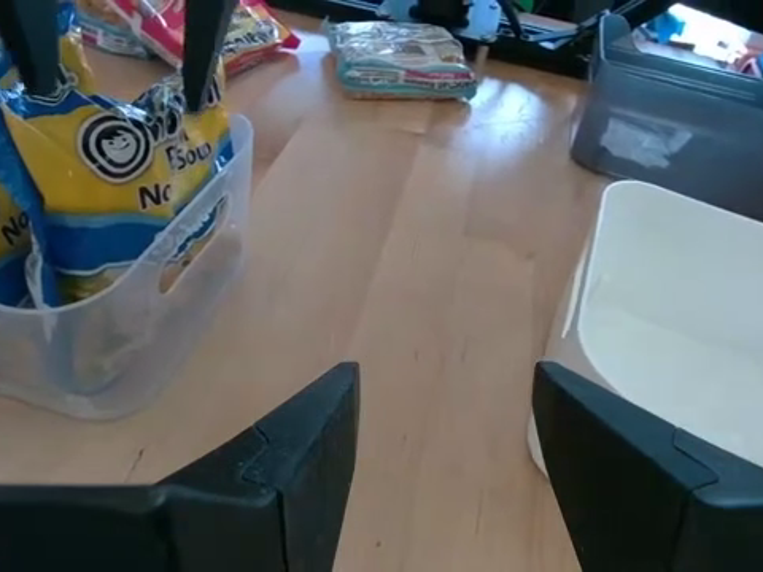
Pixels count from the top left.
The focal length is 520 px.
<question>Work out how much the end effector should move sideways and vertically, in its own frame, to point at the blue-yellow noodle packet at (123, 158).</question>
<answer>Move 10.6 centimetres left and 3.8 centimetres up.</answer>
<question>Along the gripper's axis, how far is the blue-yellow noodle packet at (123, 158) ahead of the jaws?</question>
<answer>Roughly 8.7 centimetres.</answer>
